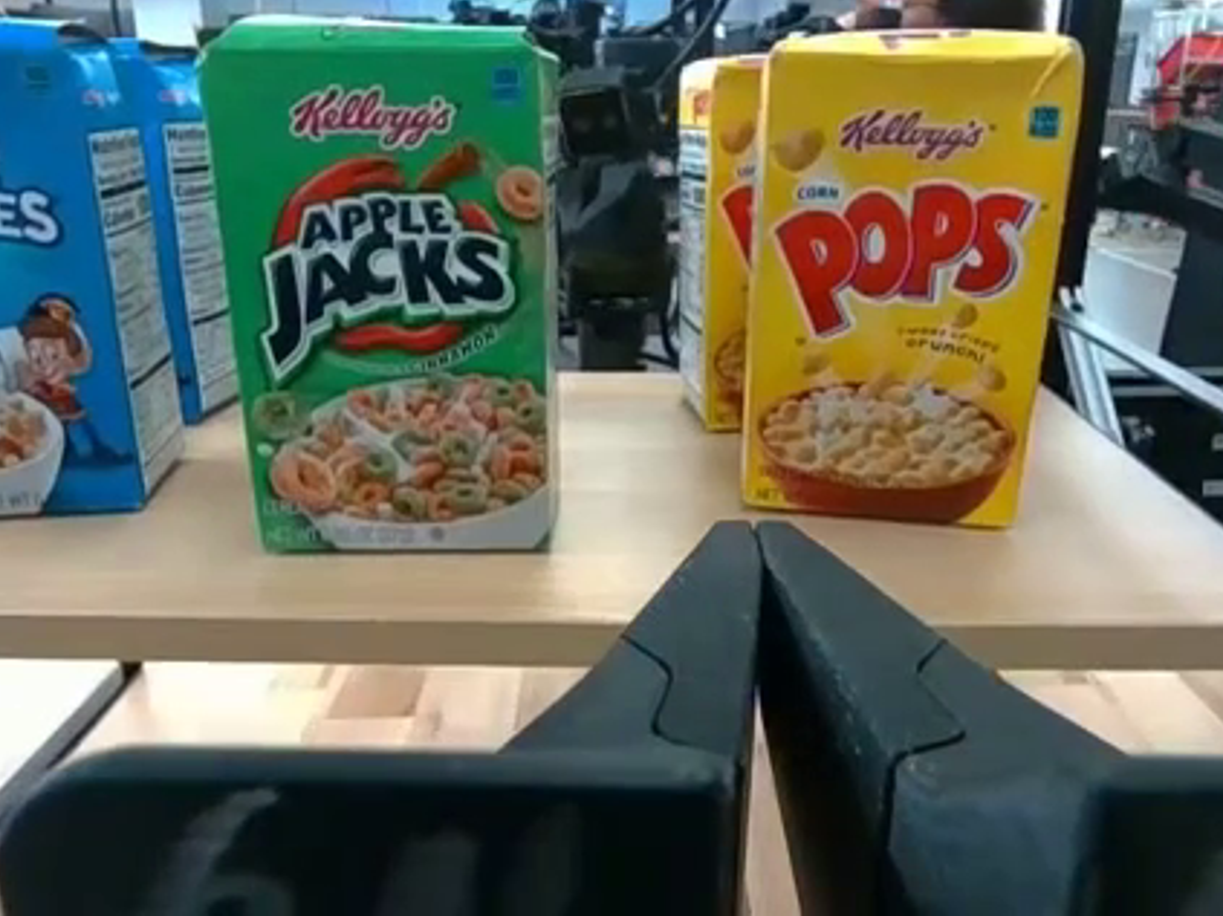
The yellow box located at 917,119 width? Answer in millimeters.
74 millimeters
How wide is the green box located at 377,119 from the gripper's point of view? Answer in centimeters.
7.4 centimeters
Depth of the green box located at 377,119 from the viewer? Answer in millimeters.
208 millimeters
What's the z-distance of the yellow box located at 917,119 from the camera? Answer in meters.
0.224 meters
